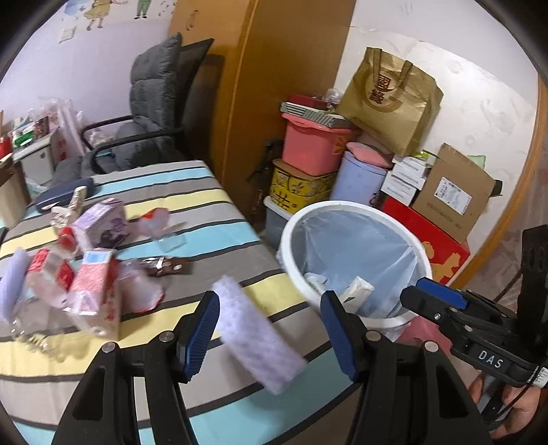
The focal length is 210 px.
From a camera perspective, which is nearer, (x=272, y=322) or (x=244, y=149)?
(x=272, y=322)

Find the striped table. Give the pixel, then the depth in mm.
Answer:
(191,212), 296 mm

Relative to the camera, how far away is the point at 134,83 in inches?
18.08

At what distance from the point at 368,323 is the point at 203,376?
0.173 meters

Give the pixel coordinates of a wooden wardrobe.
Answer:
(274, 68)

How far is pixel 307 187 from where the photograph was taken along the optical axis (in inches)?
30.25

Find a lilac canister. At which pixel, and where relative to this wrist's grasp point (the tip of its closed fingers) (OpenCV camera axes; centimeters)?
[359, 184], offset (31.6, -23.3, 56.2)

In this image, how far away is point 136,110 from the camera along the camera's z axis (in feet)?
1.770

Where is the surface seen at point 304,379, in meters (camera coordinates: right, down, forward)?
(0.029, 0.121, 0.153)

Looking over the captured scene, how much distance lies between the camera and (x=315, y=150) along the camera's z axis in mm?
687

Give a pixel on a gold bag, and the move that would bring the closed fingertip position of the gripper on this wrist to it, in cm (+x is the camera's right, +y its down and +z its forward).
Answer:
[390,99], offset (35.7, -45.6, 31.9)

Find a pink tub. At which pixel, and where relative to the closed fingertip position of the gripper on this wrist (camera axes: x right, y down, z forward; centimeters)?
(315,150), offset (15.6, -35.0, 55.8)

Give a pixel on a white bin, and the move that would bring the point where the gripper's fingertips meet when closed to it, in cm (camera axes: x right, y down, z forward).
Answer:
[343, 205], offset (12.9, -9.7, 23.2)

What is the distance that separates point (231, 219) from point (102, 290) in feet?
0.669

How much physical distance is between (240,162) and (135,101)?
476mm

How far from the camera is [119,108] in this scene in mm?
752

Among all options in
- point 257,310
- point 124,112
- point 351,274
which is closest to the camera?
point 257,310

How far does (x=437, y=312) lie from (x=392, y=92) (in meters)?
0.634

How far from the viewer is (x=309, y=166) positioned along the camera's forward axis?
73.9 centimetres

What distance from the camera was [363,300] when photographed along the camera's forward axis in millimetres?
346

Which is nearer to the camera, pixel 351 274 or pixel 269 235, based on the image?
pixel 351 274

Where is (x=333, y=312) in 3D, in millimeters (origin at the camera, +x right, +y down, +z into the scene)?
(30, 35, 96)

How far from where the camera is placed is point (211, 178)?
0.393m
